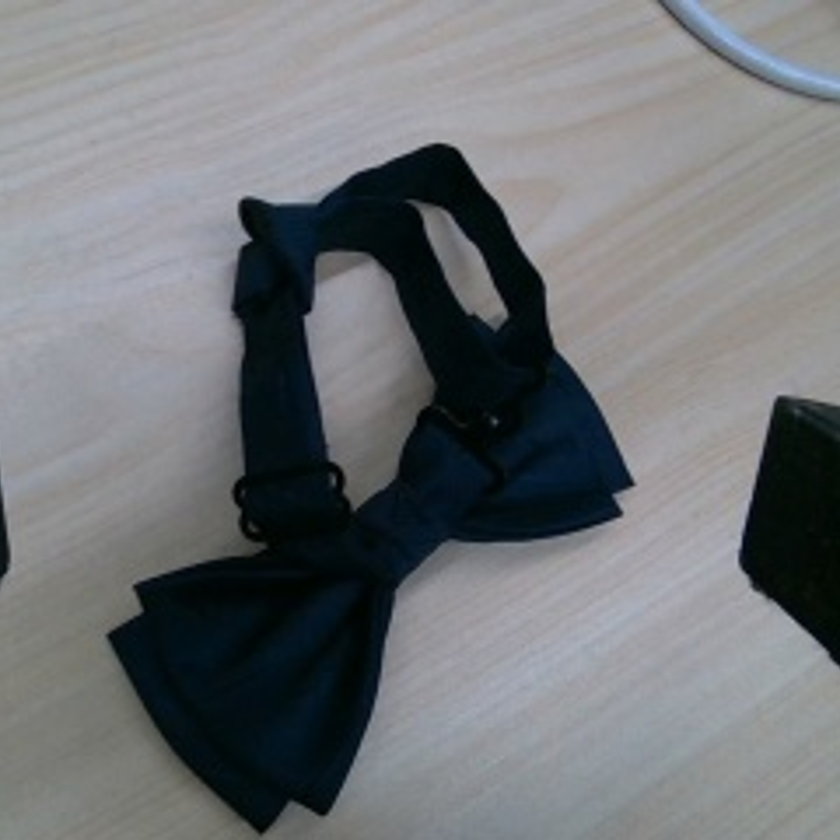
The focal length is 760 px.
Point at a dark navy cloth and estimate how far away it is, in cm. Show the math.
Pixel: (253, 642)
Endpoints: (127, 669), (525, 261)
Size in pixels = sqrt((525 - 127)^2 + (669 - 261)^2) = 570 px
True size: about 12.7 cm
Distance from the camera = focal length * true size / size in pixels = 760 * 12.7 / 570 = 16.9 cm
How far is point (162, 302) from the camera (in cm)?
17.2
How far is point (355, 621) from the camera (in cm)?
15.9
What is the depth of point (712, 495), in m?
0.185
